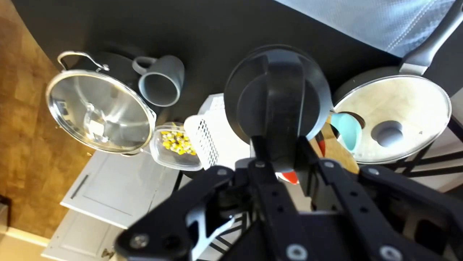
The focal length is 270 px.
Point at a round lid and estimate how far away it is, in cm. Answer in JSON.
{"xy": [250, 98], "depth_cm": 16.5}
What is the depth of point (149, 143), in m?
0.76
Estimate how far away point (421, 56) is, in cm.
52.8
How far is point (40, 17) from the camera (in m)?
0.60
